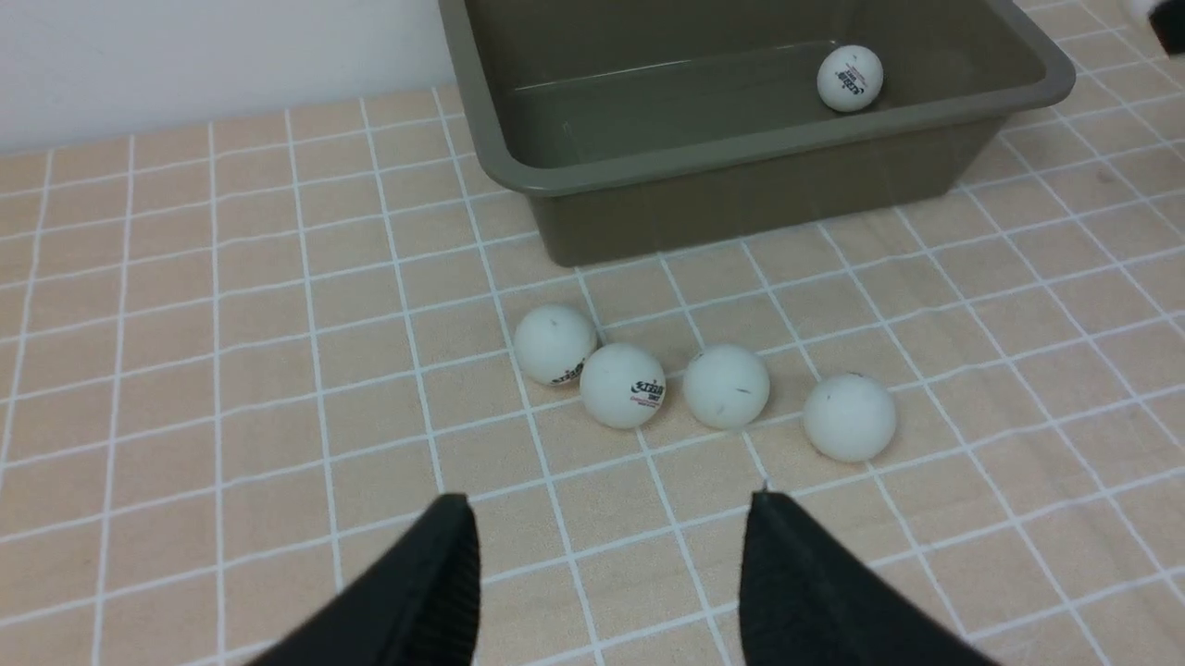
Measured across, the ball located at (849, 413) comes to 38 millimeters.
